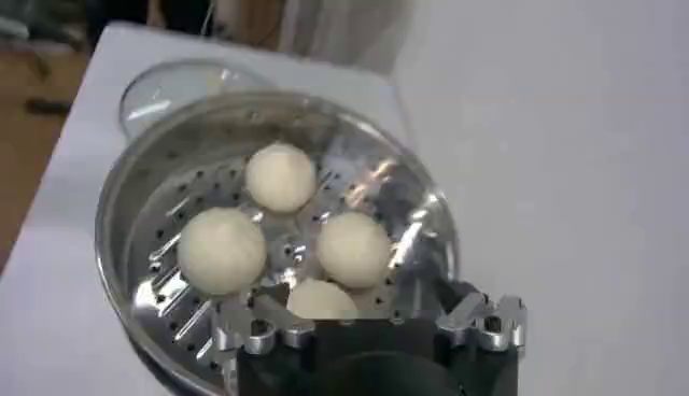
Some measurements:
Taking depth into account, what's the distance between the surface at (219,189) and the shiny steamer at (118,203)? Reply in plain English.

~10.6 centimetres

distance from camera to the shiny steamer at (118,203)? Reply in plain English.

It's about 27.1 centimetres away.

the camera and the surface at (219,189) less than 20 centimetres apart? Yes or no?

no

